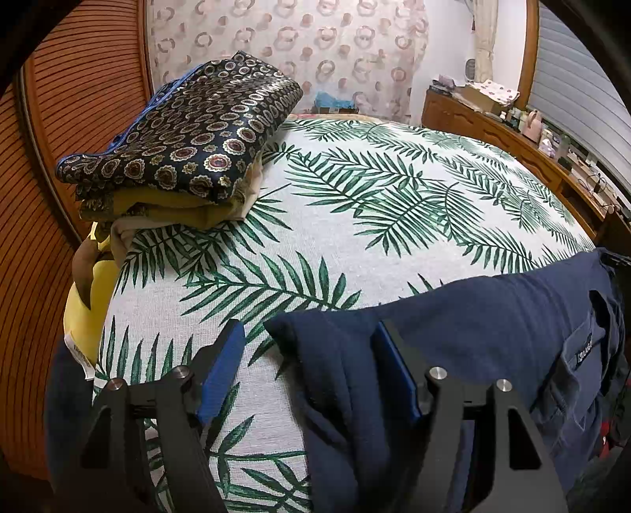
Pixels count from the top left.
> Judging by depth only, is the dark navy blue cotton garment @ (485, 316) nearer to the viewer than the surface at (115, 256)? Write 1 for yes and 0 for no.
1
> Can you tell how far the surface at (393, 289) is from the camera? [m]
Approx. 0.141 m
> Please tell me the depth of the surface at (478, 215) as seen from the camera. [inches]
Approx. 7.9 in
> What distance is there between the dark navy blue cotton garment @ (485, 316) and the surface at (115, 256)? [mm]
Approx. 316 mm
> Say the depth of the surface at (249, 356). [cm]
Approx. 11.2 cm
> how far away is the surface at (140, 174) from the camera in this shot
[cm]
Approx. 10.9 cm
